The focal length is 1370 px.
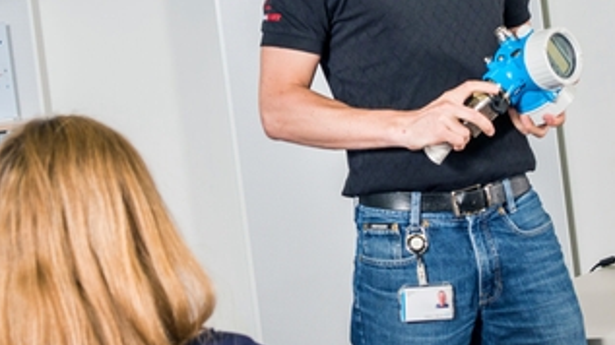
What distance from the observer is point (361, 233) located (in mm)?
2419

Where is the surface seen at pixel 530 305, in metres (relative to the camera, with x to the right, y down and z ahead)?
(0.37, 0.22, 2.31)

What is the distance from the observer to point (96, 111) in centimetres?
490

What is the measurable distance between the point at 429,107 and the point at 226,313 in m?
2.56

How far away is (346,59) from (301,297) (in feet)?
6.82

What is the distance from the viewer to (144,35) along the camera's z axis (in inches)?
190

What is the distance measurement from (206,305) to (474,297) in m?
0.81

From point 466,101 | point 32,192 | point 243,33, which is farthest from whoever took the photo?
point 243,33

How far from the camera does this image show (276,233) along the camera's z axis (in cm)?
445

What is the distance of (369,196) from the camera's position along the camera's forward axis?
7.91 feet

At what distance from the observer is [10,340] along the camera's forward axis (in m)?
1.48

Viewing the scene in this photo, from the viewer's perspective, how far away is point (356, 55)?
2465mm

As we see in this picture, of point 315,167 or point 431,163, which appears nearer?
point 431,163

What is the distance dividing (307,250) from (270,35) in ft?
6.62

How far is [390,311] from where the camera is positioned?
2.32 meters

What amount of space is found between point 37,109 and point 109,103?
0.28 m

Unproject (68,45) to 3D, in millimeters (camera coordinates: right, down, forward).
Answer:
(-850, -453, 4867)

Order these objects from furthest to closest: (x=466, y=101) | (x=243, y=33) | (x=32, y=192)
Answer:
(x=243, y=33) > (x=466, y=101) > (x=32, y=192)

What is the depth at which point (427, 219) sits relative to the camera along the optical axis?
2.34 meters

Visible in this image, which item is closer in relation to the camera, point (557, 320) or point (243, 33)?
point (557, 320)

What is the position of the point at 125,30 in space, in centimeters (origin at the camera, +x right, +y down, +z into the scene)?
(-65, -51, 484)

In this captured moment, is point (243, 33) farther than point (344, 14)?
Yes

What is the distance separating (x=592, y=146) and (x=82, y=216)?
3228 mm
